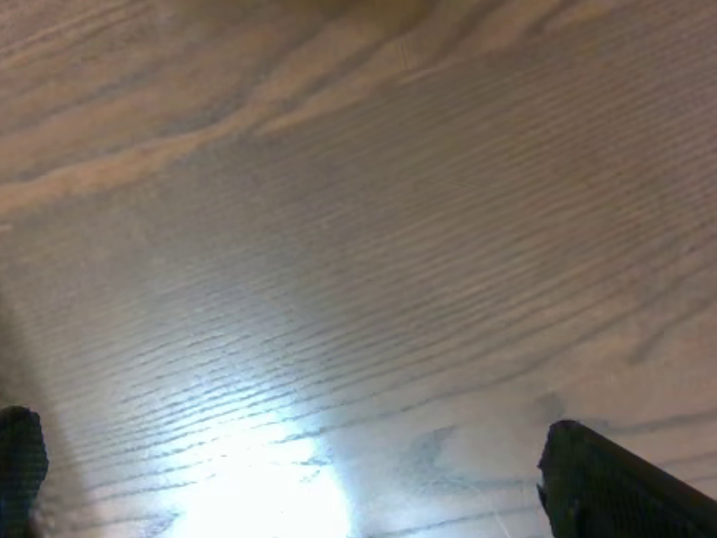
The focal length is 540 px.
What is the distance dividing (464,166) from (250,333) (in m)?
0.141

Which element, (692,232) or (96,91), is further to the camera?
(692,232)

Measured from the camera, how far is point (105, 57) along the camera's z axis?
0.257m

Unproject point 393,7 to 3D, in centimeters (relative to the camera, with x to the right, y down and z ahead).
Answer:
(1.7, -13.0, 26.8)

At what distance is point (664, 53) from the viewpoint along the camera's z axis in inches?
11.19

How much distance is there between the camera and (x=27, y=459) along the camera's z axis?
86 millimetres

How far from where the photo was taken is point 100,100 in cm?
25.9

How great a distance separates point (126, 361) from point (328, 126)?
0.165 meters

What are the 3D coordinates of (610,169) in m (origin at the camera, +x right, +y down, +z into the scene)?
(0.126, -0.051, 0.290)

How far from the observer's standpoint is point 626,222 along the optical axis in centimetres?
29.4

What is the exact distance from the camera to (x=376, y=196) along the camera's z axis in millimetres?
280

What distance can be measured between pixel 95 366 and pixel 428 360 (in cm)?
18.0

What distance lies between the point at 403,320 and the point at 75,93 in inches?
8.16

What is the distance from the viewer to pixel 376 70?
0.271 meters

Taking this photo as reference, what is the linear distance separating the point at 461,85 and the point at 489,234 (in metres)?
0.077

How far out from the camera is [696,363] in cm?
30.8

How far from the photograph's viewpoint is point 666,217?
29.6 centimetres

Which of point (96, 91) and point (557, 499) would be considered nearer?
point (557, 499)

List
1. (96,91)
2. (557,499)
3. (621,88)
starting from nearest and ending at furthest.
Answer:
(557,499) → (96,91) → (621,88)

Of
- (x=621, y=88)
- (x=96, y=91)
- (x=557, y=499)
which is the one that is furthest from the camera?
(x=621, y=88)

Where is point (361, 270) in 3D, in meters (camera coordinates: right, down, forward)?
(0.001, 0.001, 0.285)

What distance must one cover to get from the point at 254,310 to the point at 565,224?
0.549 ft

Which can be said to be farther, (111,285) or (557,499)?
(111,285)
